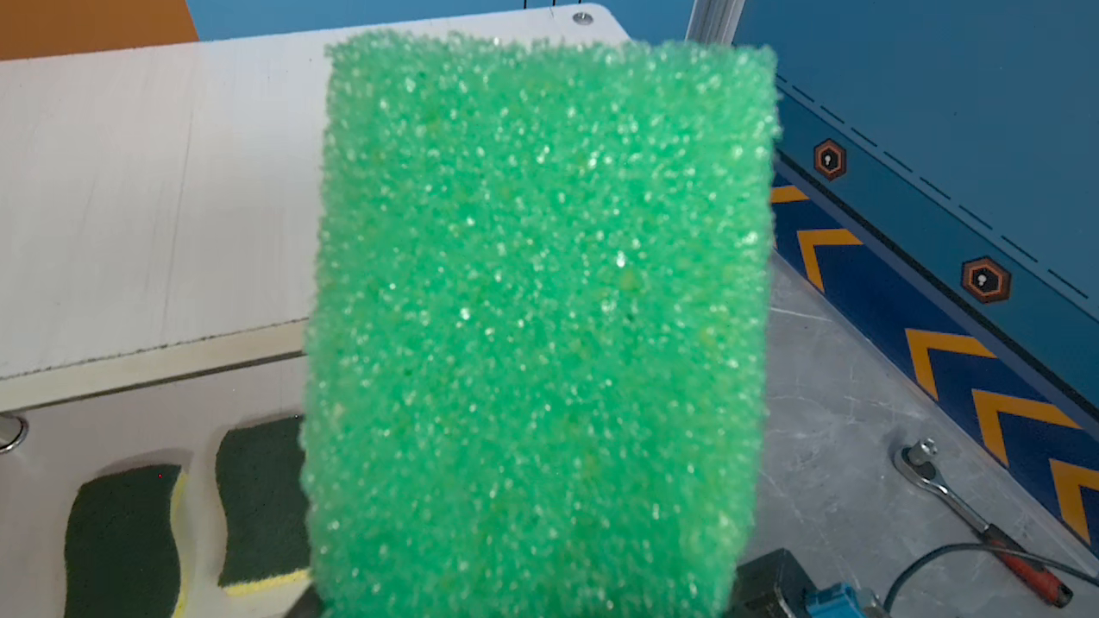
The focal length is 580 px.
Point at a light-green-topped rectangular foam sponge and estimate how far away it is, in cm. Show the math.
Position in the image: (539, 328)
Edge pixels: (307, 412), (762, 433)
Size in pixels = √((762 − 307)² + (433 − 412)²) = 455 px
Physical size ≈ 6.4 cm
Depth = focal length × physical size ÷ size in pixels = 580 × 6.4 ÷ 455 = 8.2 cm
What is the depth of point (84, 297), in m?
0.207
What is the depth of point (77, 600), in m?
0.377
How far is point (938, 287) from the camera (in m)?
0.613
